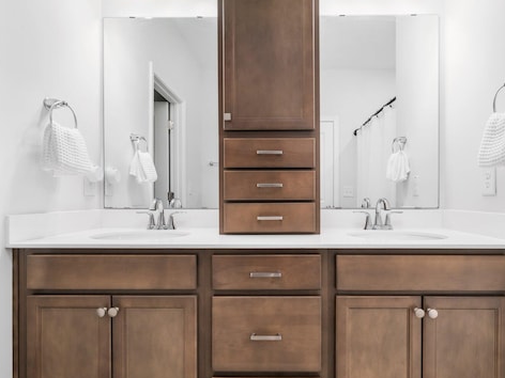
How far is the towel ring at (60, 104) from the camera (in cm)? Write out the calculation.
Edge pixels: (43, 99), (78, 127)
Actual size ≈ 19.0 cm
Size in pixels = √((78 - 43)² + (127 - 99)²) = 45 px
Focal length ≈ 360 px
Distance = focal length · actual size / size in pixels = 360 · 19.0 / 45 = 152.0 cm
